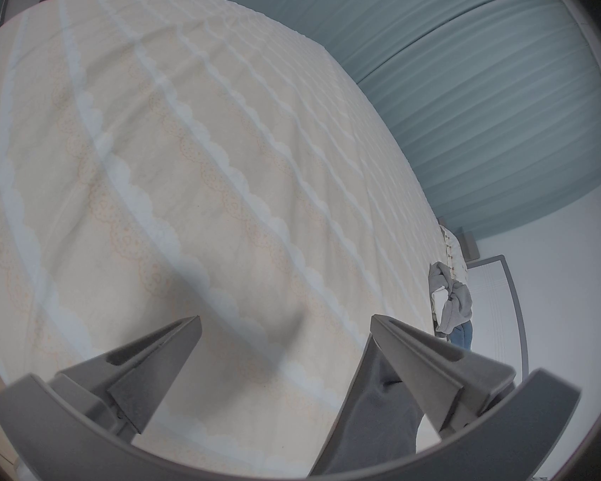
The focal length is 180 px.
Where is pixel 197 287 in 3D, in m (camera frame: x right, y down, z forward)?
(-0.063, 0.030, 0.101)

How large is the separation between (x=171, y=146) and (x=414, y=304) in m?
0.48

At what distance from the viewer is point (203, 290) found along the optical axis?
10.3 centimetres

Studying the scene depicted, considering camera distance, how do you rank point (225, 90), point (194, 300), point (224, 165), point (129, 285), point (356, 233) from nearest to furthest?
1. point (129, 285)
2. point (194, 300)
3. point (224, 165)
4. point (225, 90)
5. point (356, 233)

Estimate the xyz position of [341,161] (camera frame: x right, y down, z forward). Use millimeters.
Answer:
(69, -129, 285)

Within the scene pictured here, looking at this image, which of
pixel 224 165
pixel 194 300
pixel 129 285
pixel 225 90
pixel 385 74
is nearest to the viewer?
pixel 129 285

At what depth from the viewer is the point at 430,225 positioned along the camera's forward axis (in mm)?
839

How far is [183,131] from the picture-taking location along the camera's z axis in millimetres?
117

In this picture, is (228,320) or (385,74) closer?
(228,320)

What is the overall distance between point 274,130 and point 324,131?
12.5cm

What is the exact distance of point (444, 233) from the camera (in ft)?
3.87

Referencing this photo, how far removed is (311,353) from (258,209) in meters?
0.13

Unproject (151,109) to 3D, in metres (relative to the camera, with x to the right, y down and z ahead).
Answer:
(-0.120, -0.107, 0.099)

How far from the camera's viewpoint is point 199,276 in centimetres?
10.4

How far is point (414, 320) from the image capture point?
1.129ft

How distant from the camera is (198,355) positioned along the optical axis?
89 mm

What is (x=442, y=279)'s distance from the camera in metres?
0.51

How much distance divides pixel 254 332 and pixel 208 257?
0.198 ft

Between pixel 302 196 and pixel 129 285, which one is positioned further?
pixel 302 196

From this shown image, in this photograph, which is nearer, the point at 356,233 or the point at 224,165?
the point at 224,165

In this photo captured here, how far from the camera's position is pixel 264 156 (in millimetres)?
171

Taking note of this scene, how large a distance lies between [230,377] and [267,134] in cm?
22.3

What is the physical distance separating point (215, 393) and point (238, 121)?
0.754 feet
